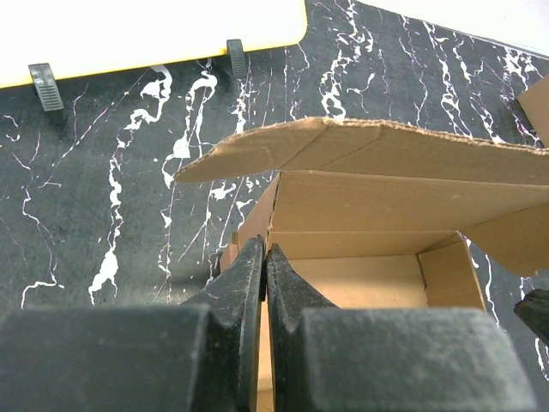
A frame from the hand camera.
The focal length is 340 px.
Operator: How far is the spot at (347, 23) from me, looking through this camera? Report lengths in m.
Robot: ~0.395 m
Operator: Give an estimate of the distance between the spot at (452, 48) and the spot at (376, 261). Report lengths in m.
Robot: ~0.336 m
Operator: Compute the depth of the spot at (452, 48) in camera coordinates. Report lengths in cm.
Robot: ~43.8 cm
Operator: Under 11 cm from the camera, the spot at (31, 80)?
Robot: nope
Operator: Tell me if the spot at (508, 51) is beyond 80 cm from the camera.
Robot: nope
